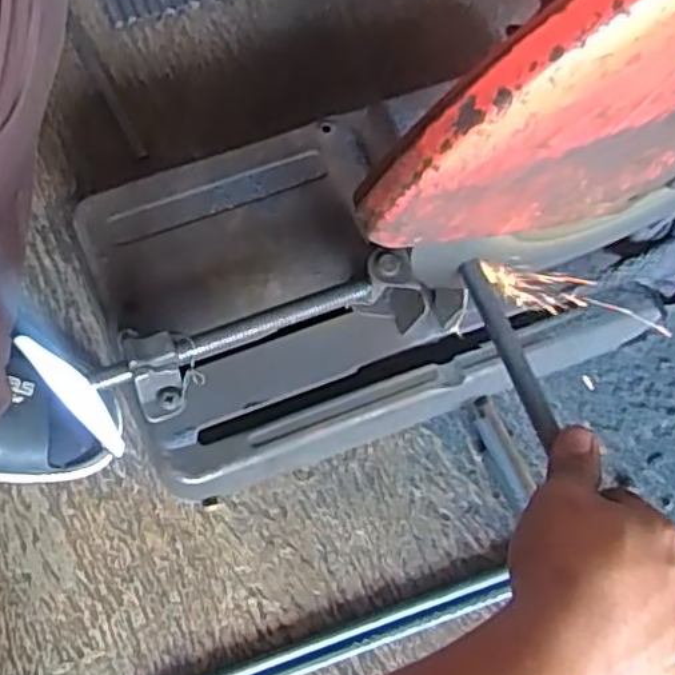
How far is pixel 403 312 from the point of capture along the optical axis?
63.8cm

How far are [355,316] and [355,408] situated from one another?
74 millimetres

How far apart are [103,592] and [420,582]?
25.9cm

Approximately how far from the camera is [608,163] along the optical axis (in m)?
0.327

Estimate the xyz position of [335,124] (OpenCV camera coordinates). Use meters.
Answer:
(-0.007, -0.172, 0.684)

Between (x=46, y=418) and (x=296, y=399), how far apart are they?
199 mm

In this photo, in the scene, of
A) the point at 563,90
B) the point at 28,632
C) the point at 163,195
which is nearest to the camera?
the point at 563,90

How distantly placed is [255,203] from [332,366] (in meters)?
0.150

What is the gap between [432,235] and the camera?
1.066 ft

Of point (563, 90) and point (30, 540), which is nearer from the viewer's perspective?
point (563, 90)

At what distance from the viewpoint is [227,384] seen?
1.963 ft

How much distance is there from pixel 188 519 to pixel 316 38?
0.467 m

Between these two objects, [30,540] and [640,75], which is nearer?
[640,75]

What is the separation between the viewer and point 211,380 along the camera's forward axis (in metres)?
0.595

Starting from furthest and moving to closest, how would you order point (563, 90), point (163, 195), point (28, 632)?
point (163, 195) → point (28, 632) → point (563, 90)

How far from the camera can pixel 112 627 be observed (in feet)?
1.918

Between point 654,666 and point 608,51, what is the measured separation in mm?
265

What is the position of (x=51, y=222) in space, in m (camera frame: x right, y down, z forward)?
(-0.257, -0.102, 0.687)

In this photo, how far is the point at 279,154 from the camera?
2.197ft

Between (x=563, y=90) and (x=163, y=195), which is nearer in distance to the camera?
(x=563, y=90)

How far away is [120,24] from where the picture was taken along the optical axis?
75.0 cm

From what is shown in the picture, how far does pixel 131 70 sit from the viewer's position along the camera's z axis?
74.9 cm

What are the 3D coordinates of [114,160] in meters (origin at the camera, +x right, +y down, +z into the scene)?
(-0.207, -0.159, 0.718)
